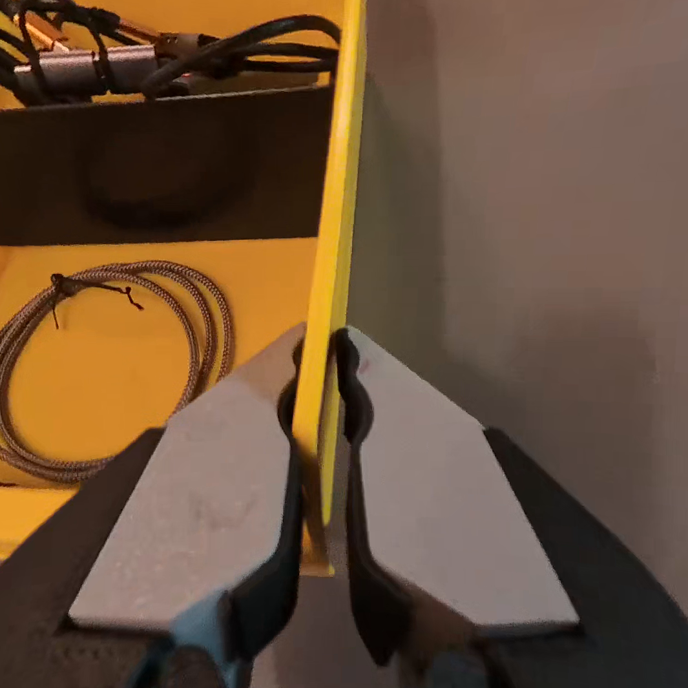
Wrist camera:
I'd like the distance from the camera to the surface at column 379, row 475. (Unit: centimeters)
It's roughly 8.5cm from the lens.
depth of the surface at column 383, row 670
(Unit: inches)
It's about 6.2in away.
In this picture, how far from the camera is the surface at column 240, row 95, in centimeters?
I'd say 18.4cm.
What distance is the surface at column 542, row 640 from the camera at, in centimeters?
6.1cm from the camera.
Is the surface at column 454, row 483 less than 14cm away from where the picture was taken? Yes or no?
Yes.
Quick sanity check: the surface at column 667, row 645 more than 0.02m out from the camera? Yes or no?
Yes.
